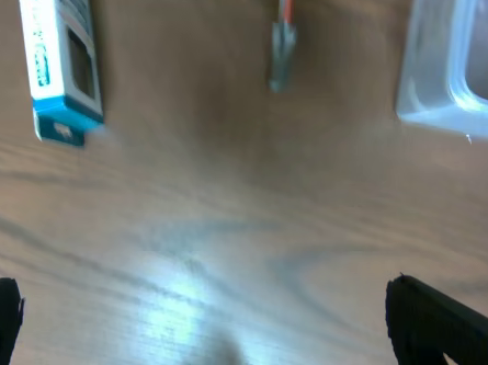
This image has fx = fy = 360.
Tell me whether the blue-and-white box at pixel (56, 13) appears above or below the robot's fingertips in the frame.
Above.
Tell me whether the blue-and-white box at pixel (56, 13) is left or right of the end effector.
Left.
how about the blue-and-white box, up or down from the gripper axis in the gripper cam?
Up.
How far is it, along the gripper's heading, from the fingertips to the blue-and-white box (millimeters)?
181 millimetres.
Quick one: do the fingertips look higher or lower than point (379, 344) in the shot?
Higher.
